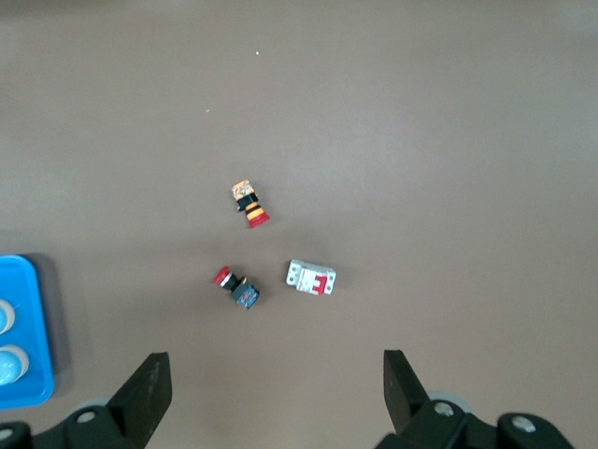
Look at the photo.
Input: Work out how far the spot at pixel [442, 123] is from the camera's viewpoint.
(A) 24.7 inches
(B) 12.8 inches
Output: A
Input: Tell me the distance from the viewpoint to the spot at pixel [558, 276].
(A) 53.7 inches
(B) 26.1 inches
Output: B
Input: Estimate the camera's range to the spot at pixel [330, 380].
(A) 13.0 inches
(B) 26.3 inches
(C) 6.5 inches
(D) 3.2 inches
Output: B
